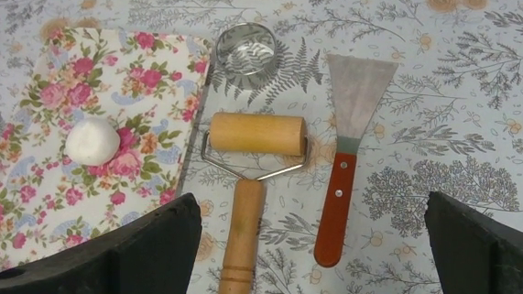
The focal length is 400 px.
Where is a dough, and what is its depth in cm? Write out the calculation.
Pixel: (93, 138)
Edge pixels: (92, 117), (92, 165)
Apparent size = 165 − 117 = 48 px
Actual size ≈ 5.0 cm
Distance from the camera = focal length × actual size / apparent size = 400 × 5.0 / 48 = 41.7 cm
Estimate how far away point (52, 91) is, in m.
0.472
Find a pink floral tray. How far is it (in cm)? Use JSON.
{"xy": [121, 76], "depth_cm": 47.3}
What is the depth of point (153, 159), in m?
0.430
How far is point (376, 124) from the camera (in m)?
0.435
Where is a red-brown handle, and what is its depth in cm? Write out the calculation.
Pixel: (329, 246)
Edge pixels: (325, 267), (347, 153)
Apparent size = √((347 − 325)² + (267 − 153)²) = 116 px
Actual size ≈ 11.7 cm
Distance from the camera = focal length × actual size / apparent size = 400 × 11.7 / 116 = 40.3 cm
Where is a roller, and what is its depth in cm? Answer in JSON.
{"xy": [242, 132], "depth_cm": 39.7}
